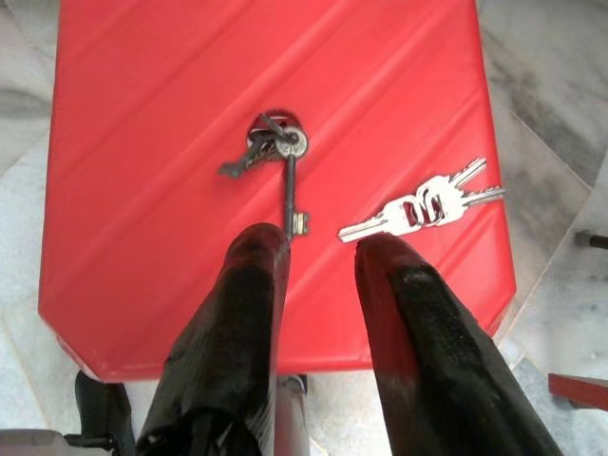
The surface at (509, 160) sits 27 inches from the camera.
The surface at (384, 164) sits 8 inches from the camera.
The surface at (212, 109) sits 9 inches from the camera.
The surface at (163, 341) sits 8 inches from the camera.
